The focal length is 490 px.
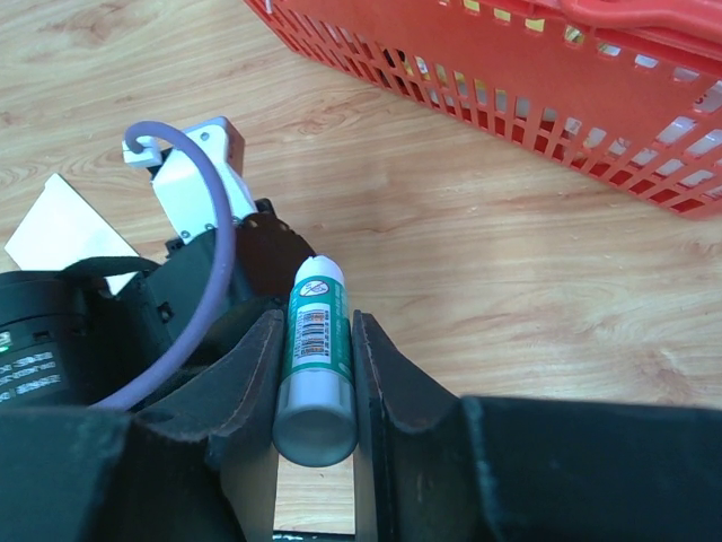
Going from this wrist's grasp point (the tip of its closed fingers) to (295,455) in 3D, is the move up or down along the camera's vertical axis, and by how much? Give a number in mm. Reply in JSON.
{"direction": "down", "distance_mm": 24}

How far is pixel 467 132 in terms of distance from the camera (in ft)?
1.39

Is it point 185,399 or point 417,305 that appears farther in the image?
point 417,305

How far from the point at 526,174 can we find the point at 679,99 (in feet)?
0.60

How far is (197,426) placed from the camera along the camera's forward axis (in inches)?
2.60

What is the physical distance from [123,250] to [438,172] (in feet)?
1.08

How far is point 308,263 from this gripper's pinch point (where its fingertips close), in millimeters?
29

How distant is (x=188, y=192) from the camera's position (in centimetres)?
27.5

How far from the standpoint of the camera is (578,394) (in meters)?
0.37

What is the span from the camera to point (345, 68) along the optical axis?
17.10 inches

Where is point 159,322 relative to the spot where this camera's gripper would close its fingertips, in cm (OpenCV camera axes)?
(-6.7, 0.5, 5.4)

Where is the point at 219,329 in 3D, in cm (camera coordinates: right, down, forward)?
(-5.7, 2.3, 19.1)

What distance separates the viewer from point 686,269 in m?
0.37

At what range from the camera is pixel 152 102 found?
1.674 ft

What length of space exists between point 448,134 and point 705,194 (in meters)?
0.19

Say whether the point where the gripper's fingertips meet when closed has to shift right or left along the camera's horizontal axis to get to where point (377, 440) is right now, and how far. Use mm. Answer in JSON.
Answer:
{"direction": "right", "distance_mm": 23}

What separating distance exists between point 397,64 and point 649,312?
257mm

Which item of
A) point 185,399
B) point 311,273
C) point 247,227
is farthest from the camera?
point 247,227

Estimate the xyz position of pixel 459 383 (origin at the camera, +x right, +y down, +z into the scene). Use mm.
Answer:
(77, 89, 394)

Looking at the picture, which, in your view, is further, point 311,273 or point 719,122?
point 719,122

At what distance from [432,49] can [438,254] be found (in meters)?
0.17

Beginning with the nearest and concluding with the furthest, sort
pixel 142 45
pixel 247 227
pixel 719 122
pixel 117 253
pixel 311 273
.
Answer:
pixel 311 273 → pixel 247 227 → pixel 719 122 → pixel 117 253 → pixel 142 45

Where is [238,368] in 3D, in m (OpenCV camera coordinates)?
(-0.025, 0.020, 0.097)

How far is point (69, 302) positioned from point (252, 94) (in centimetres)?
34.9

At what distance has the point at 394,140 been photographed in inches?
17.25

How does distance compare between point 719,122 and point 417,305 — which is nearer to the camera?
point 719,122

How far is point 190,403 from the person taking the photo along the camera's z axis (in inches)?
3.10
